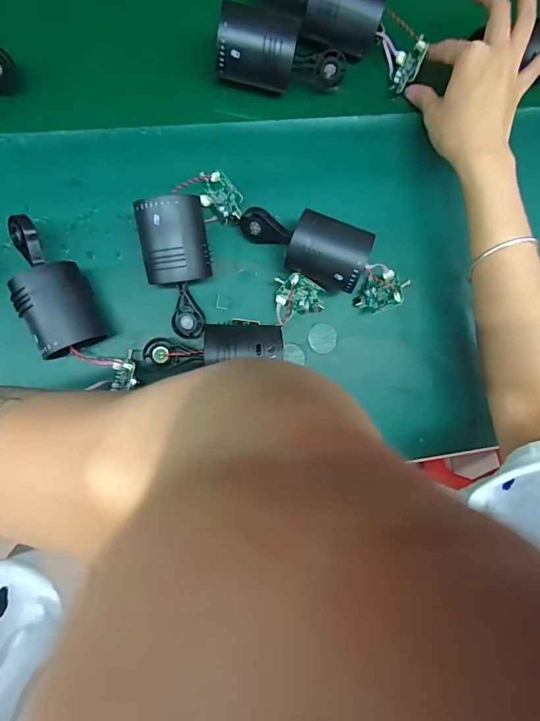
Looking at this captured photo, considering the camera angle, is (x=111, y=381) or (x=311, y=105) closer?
(x=111, y=381)

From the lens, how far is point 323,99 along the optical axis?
1.356 ft

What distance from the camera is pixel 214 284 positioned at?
1.228 ft

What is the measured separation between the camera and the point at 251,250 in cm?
37.9

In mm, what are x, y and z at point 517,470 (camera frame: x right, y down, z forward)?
(184, 82, 296)

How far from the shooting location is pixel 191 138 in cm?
37.6

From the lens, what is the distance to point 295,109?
1.390 feet

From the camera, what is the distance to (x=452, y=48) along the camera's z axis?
1.158 feet

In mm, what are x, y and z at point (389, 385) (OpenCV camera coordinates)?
(120, 25, 401)

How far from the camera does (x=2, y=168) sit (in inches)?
13.64

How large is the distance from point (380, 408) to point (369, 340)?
0.069 metres

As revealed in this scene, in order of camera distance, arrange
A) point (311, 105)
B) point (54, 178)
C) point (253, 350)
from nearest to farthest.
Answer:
point (253, 350), point (54, 178), point (311, 105)

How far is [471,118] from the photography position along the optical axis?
1.099ft

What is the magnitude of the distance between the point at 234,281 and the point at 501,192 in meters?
0.242

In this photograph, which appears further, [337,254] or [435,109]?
[435,109]

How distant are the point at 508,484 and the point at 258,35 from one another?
0.412 metres

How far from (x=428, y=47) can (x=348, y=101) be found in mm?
81

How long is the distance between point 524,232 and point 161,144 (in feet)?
1.082

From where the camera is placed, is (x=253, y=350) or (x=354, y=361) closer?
(x=253, y=350)

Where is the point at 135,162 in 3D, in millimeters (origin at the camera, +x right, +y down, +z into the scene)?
(-123, -181, 363)

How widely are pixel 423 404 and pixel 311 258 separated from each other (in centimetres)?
18.9

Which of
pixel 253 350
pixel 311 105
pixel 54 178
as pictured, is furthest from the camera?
pixel 311 105

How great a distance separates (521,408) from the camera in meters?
0.329
